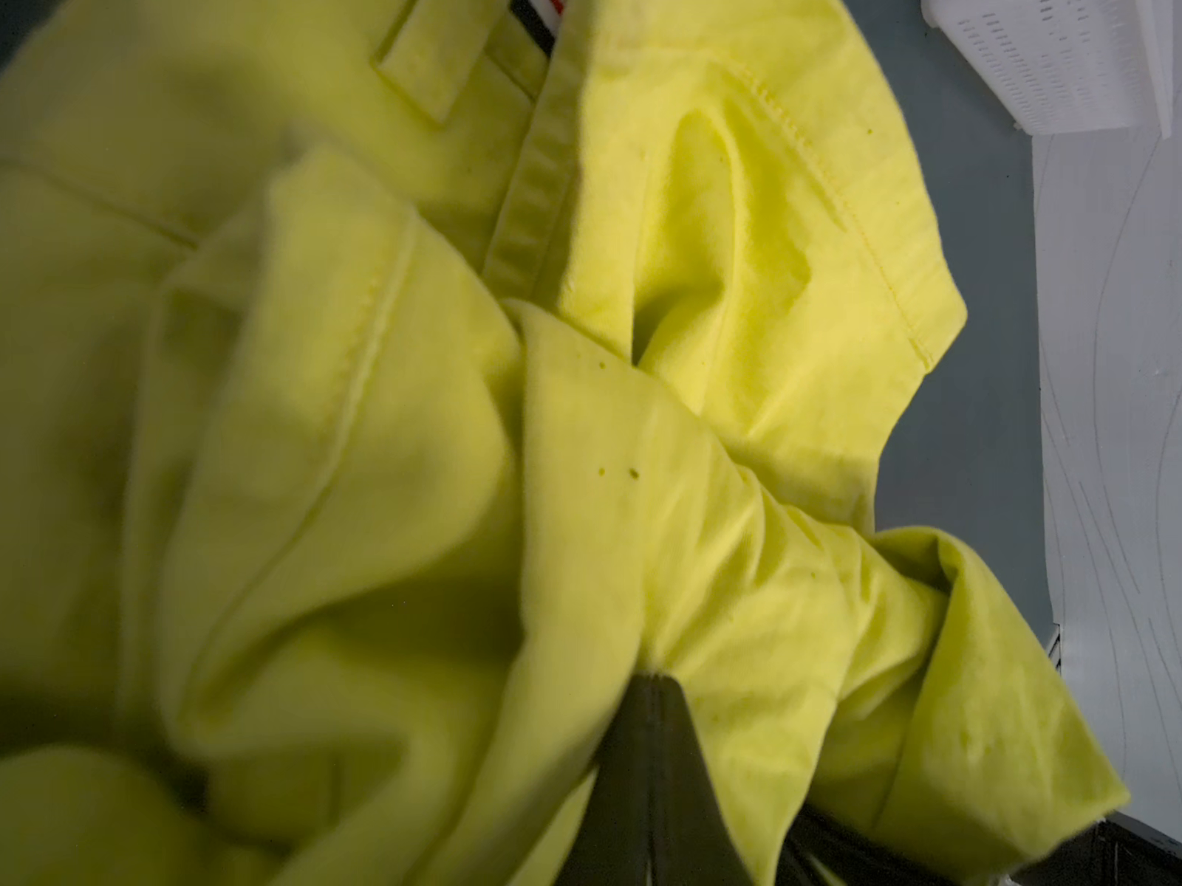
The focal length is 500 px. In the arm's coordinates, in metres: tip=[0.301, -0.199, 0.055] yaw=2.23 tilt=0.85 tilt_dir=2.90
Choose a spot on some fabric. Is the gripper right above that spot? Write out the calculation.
Fabric: at (684, 591)
Spot straight below the gripper: (566, 659)
Offset right in the picture ≈ 0.011 m
Offset up in the picture ≈ 0.019 m
Picture right, in the arm's axes = (cos(yaw), sin(yaw)) = (cos(2.23), sin(2.23)) = (-0.612, 0.790)
Picture up, in the arm's axes = (-sin(yaw), cos(yaw)) = (-0.790, -0.612)
Move = offset right × picture right + offset up × picture up = 0.011 × (-0.612, 0.790) + 0.019 × (-0.790, -0.612) = (-0.022, -0.003) m
New position = tip + move = (0.301, -0.199) + (-0.022, -0.003) = (0.279, -0.202) m
Length of the move = √((-0.022)² + (-0.003)²) = 0.022 m
Lined up (within 0.02 m)? 0.022 ≥ 0.02, so no
